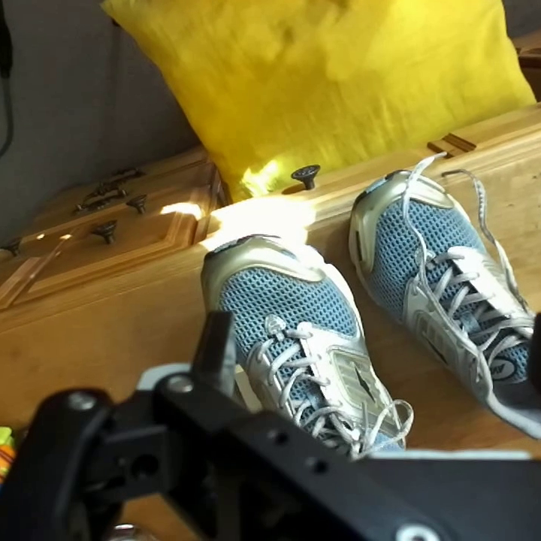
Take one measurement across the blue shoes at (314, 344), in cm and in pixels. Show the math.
True span: about 9.7 cm
Edge pixels: (250, 382), (361, 318)
Span in the image = sqrt((361 - 250)^2 + (382 - 318)^2) = 128 px
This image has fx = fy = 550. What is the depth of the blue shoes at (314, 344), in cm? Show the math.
Depth = focal length * true span / span in the image = 550 * 9.7 / 128 = 41.7 cm
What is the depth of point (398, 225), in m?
0.415
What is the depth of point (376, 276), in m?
0.445
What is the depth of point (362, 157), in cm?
67.8
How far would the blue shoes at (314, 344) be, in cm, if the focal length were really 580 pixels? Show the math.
Depth = focal length * true span / span in the image = 580 * 9.7 / 128 = 44.0 cm
